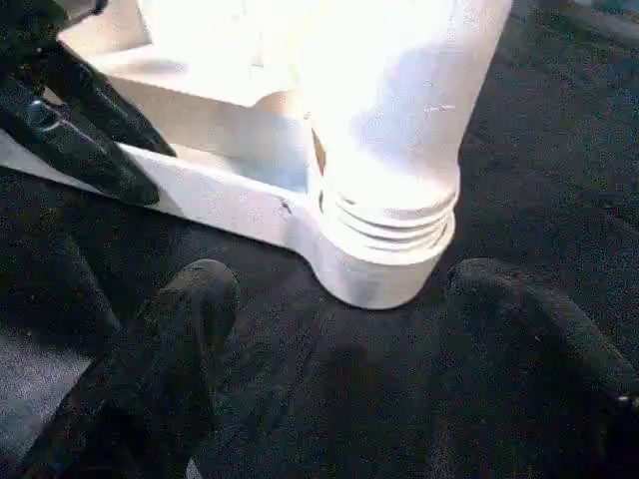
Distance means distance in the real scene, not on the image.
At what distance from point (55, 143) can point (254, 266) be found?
0.118 meters

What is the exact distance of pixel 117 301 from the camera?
0.684 ft

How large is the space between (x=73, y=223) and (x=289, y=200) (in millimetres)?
144

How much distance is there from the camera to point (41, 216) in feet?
0.797

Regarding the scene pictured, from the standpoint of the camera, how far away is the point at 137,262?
0.744 feet

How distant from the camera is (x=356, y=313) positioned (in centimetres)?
21.8

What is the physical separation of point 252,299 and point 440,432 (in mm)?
115

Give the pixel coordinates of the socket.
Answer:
(384, 249)

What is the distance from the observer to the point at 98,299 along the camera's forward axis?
0.683ft

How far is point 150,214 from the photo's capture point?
0.828 ft

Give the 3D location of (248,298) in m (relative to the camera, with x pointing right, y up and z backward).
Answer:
(-0.041, -0.031, -0.218)

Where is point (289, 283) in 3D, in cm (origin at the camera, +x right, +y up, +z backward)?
(-1.9, -2.3, -22.7)

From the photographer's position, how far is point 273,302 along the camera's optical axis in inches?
8.59

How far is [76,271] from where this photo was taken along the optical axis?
219mm
